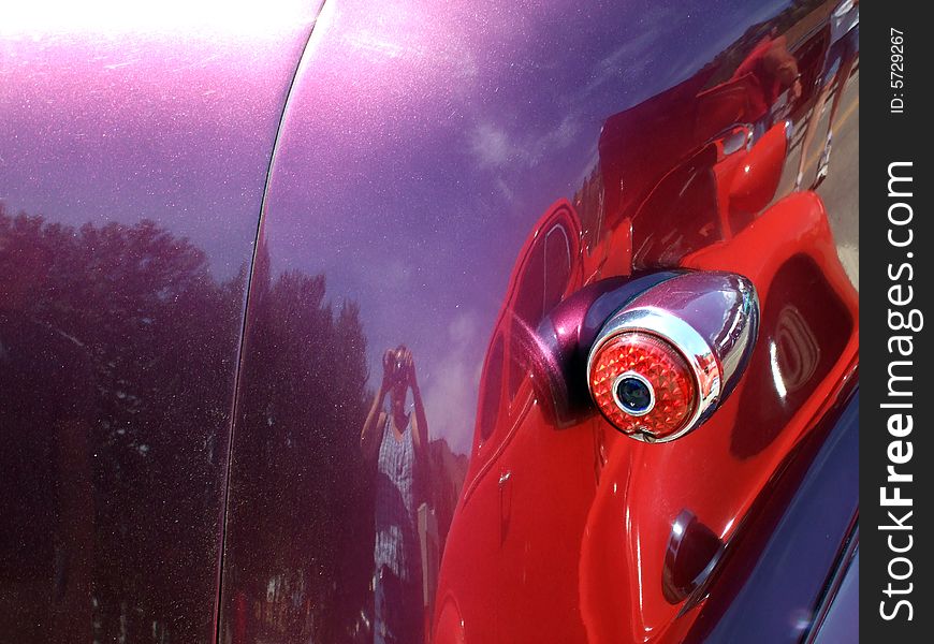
**Question:** Determine whether the red tail light lens is wider than 0.1 metres.
**Answer:** No.

**Question:** How wide does the hand have to open to take the tail light housing, in meters?
**Answer:** 0.097

**Question:** depth of the tail light housing
[meters]
**Answer:** 1.034

